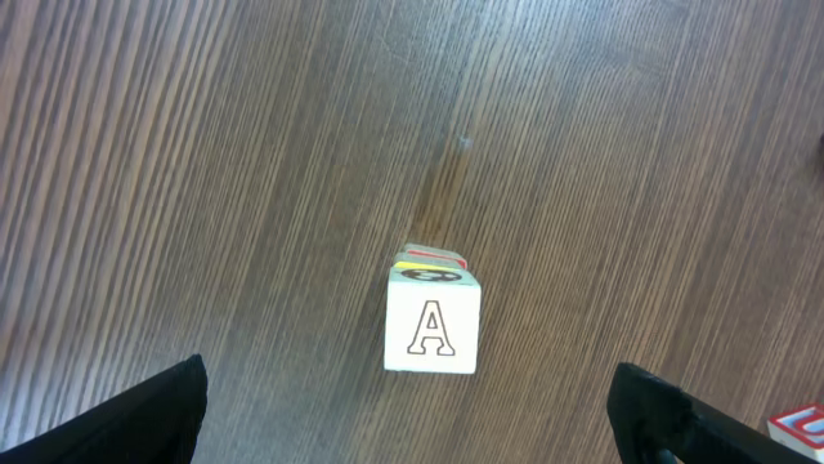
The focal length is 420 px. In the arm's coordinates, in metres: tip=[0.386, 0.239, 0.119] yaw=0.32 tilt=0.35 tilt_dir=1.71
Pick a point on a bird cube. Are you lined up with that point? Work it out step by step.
Bird cube: pixel (433, 295)
Going straight down, the gripper lands at: (400, 323)
Gap right in the picture ~ 0.010 m
Gap up in the picture ~ 0.009 m
Picture right, in the arm's axes = (cos(yaw), sin(yaw)) = (cos(0.32), sin(0.32)) = (0.949, 0.315)
Picture up, in the arm's axes = (-sin(yaw), cos(yaw)) = (-0.315, 0.949)
Move = gap right * picture right + gap up * picture up = 0.010 * (0.949, 0.315) + 0.009 * (-0.315, 0.949) = (0.007, 0.012) m
Target = tip + move = (0.386, 0.239) + (0.007, 0.012) = (0.393, 0.251) m
Length of the move = sqrt(0.007**2 + 0.012**2) = 0.014 m
Lined up (within 0.02 m)? 0.014 < 0.02, so yes
